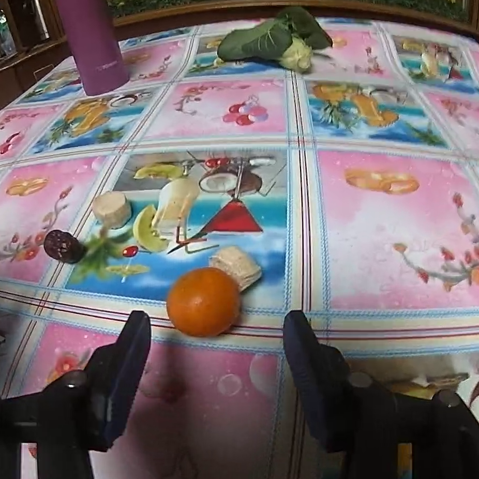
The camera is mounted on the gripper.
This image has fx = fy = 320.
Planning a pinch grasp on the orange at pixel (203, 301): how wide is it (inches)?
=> About 1.2 inches.
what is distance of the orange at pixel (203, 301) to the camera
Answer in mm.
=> Depth: 125 millimetres.
